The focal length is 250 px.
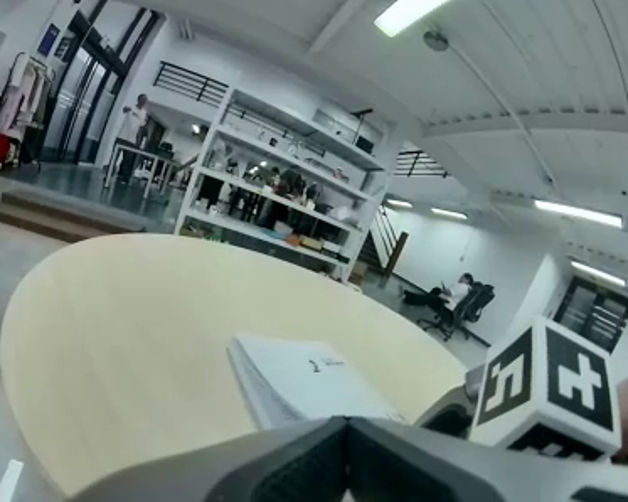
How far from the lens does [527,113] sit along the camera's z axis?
6.505 feet

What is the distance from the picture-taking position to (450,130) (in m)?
2.973

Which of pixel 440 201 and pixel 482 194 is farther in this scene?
pixel 440 201

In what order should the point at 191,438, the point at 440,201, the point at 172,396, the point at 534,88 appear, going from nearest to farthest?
the point at 191,438 < the point at 172,396 < the point at 534,88 < the point at 440,201

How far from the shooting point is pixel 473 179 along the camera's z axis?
402.5 centimetres

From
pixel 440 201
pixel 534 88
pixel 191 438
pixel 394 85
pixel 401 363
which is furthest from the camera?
pixel 440 201

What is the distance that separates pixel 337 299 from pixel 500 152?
3.626 m

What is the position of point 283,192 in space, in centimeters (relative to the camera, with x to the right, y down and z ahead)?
(-33.3, -63.4, 280.7)

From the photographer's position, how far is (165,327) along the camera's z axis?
342 mm

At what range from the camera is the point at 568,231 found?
3.461 metres

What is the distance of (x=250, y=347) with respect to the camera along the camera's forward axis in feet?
1.179

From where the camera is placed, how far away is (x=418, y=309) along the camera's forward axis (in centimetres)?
435.6

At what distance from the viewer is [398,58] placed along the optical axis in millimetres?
2374

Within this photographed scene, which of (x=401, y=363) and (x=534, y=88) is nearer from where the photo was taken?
(x=401, y=363)

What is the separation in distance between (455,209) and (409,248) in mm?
1536

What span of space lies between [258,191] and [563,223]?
4.998 m

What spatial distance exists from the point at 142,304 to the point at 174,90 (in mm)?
8409

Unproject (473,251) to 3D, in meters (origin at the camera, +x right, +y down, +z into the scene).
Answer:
(3.385, -0.072, 4.819)

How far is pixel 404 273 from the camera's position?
6.138m

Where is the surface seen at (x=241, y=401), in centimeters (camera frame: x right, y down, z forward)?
(-8.6, 16.5, 25.2)

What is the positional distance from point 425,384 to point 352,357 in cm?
16.6

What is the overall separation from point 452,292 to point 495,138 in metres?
2.353

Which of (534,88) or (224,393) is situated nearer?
(224,393)
